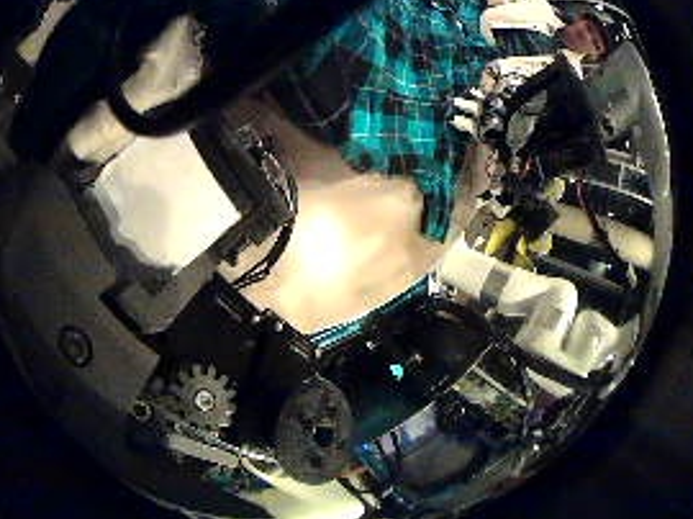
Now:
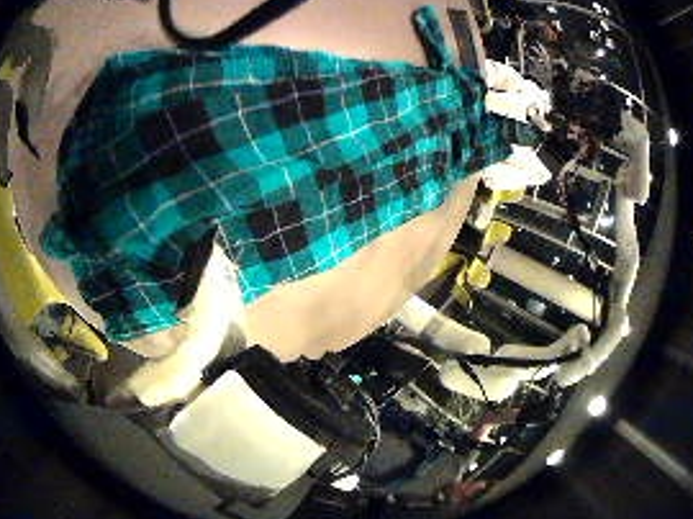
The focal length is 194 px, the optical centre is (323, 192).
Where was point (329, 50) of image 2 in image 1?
out of view
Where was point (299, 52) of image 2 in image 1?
out of view
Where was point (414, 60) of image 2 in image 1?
out of view
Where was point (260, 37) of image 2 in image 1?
out of view
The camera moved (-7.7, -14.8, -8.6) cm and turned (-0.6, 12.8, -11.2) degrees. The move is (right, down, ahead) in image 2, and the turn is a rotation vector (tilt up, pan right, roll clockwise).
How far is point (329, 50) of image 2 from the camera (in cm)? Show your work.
Match in image 1: out of view, so can't triangulate
Estimated depth ≈ 15.3 cm
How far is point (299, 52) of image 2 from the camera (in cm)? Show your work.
Match in image 1: out of view, so can't triangulate
Estimated depth ≈ 13.4 cm
